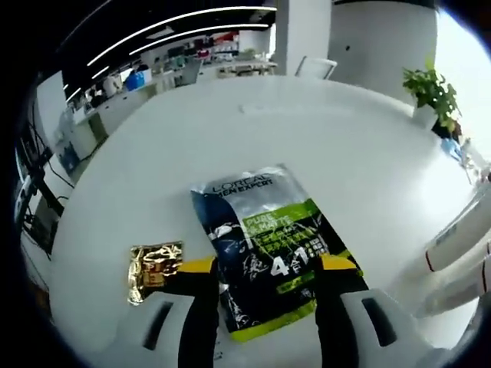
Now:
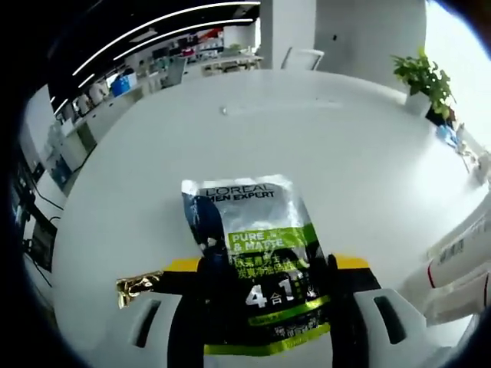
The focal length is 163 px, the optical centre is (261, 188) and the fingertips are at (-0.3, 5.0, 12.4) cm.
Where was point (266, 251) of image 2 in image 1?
[278, 228]
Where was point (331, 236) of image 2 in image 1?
[337, 222]
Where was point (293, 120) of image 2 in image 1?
[305, 123]
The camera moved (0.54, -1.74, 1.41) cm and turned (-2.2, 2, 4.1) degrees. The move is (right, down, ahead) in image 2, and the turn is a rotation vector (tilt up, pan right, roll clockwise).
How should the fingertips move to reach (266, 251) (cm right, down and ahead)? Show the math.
In image 1: (278, 228)
Lens distortion: too large to triangulate
Depth ≈ 11.9 cm
Right of the camera ≈ 0.4 cm
Down from the camera ≈ 4.9 cm
From the fingertips = (right, down, depth) − fingertips = (0.4, 4.9, 11.9) − (-0.3, 5.0, 12.4) = (0.7, -0.1, -0.5) cm
Between the fingers? yes
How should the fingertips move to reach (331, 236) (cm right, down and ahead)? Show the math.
In image 1: (337, 222)
Lens distortion: too large to triangulate
Depth ≈ 13.2 cm
Right of the camera ≈ 6.3 cm
Down from the camera ≈ 4.3 cm
From the fingertips = (right, down, depth) − fingertips = (6.3, 4.3, 13.2) − (-0.3, 5.0, 12.4) = (6.6, -0.7, 0.8) cm
Between the fingers? no
